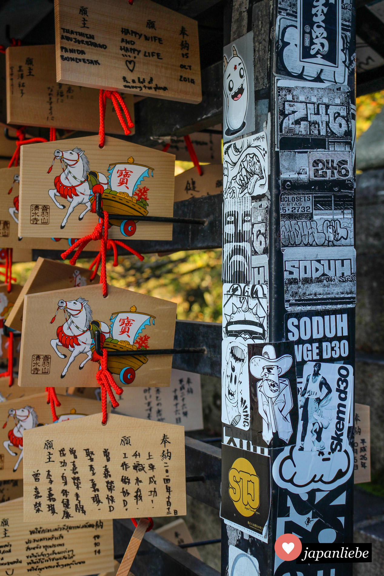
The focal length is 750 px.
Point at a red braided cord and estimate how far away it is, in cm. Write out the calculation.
Pixel: (101, 253)
Opposite edges: (103, 211), (103, 296)
Span in the image = 296 - 211 = 85 px
Actual span ≈ 8.1 cm
Depth = focal length * actual span / span in the image = 750 * 8.1 / 85 = 71.5 cm
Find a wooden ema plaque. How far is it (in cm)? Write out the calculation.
Pixel: (105, 469)
Opposite edges: (25, 472), (185, 467)
Span in the image = sqrt((185 - 25)^2 + (472 - 467)^2) = 160 px
Actual span ≈ 14.6 cm
Depth = focal length * actual span / span in the image = 750 * 14.6 / 160 = 68.4 cm
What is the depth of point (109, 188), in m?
0.720
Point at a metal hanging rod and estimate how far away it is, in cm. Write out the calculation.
Pixel: (144, 218)
Opposite edges: (95, 208), (204, 224)
Span in the image = sqrt((204 - 95)^2 + (224 - 208)^2) = 110 px
Actual span ≈ 10.7 cm
Depth = focal length * actual span / span in the image = 750 * 10.7 / 110 = 73.0 cm
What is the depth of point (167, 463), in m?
0.690
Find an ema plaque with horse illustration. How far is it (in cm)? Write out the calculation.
Pixel: (78, 337)
Opposite edges: (22, 339), (173, 334)
Span in the image = sqrt((173 - 22)^2 + (339 - 334)^2) = 151 px
Actual span ≈ 14.3 cm
Depth = focal length * actual span / span in the image = 750 * 14.3 / 151 = 71.0 cm
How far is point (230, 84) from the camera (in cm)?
69.8
